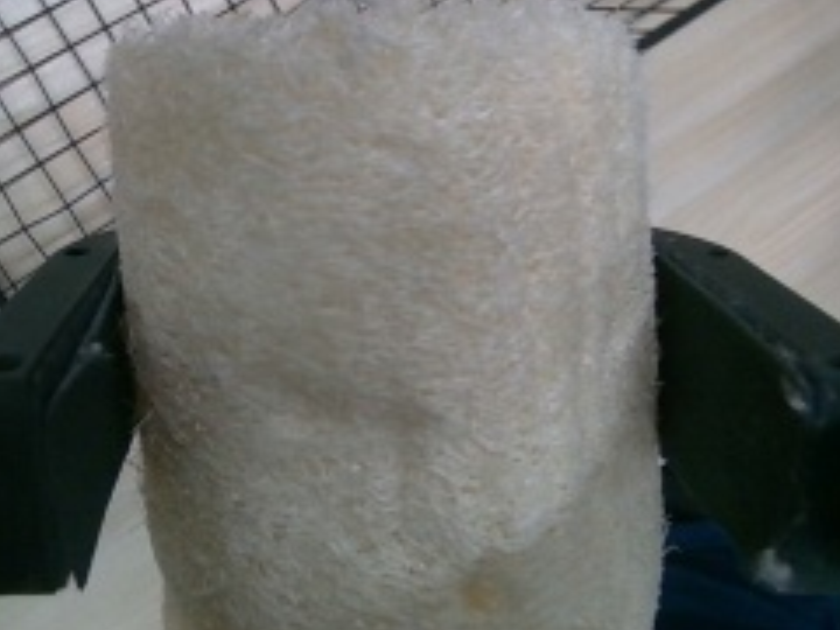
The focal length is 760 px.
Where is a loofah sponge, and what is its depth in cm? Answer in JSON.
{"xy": [379, 152], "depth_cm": 6.8}
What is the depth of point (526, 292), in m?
0.07
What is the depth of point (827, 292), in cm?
36.7
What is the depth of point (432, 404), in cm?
7.2
